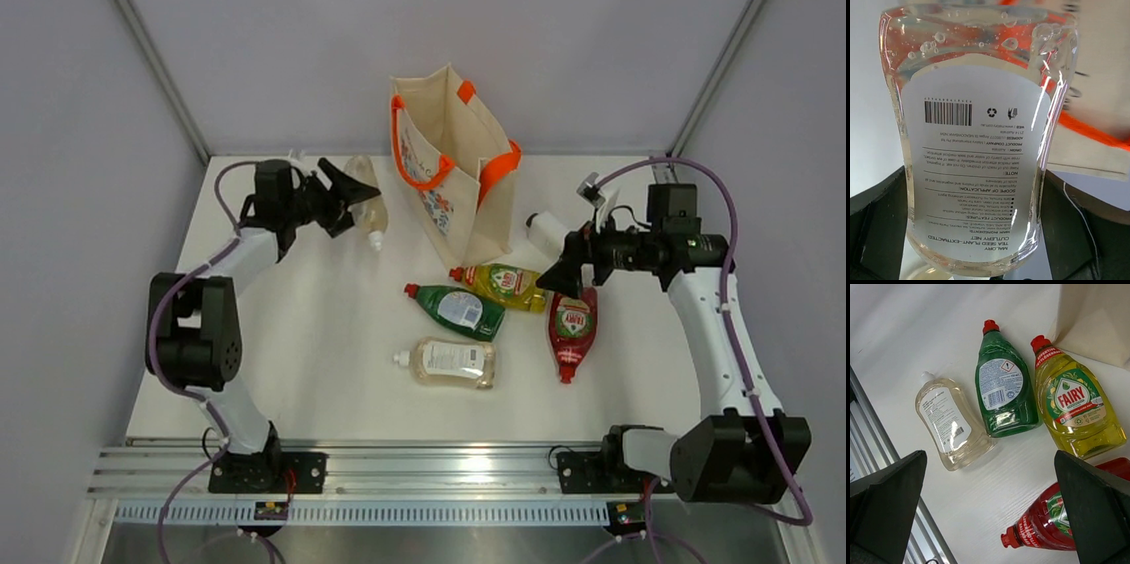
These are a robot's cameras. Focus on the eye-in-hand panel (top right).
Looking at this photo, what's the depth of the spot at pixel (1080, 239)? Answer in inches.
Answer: Its depth is about 3.1 in.
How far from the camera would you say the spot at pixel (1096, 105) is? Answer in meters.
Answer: It's 0.284 m away.
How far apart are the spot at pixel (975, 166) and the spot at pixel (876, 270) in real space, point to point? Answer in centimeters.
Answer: Roughly 5.7 cm in a straight line.
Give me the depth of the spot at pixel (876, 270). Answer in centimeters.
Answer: About 8.5 cm.
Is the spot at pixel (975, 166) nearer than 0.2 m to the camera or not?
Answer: yes
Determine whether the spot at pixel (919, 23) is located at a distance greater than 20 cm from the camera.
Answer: no
